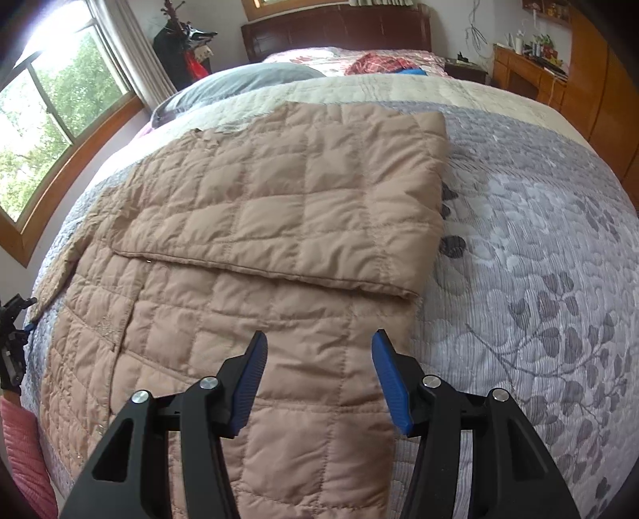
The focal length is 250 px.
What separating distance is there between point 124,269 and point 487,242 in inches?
13.99

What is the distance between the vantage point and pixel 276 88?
42.2 cm

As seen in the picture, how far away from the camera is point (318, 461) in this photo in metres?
0.103

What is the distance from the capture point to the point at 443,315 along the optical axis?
144 mm

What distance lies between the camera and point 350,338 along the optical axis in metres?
0.135

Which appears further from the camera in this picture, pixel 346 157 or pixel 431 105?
pixel 431 105

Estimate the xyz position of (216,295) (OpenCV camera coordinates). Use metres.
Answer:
(-0.075, 0.016, 0.169)

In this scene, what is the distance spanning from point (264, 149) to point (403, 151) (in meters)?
0.130

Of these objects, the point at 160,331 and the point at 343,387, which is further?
the point at 160,331

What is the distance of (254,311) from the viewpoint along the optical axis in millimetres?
156

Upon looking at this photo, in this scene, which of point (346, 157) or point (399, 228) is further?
point (346, 157)

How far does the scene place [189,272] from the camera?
0.186 m

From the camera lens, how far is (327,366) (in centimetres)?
13.0

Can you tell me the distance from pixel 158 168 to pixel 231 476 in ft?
1.325

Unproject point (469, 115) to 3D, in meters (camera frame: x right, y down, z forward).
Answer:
(0.215, -0.227, 0.248)

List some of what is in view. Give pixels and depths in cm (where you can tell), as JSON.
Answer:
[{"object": "grey pillow", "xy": [248, 79], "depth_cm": 63.2}, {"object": "grey leaf-patterned quilt", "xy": [539, 280]}, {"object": "dark headboard", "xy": [340, 27]}, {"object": "tan quilted jacket", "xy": [248, 248], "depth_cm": 16.4}]

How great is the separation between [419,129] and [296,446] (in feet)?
0.825

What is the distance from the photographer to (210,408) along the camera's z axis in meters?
0.065
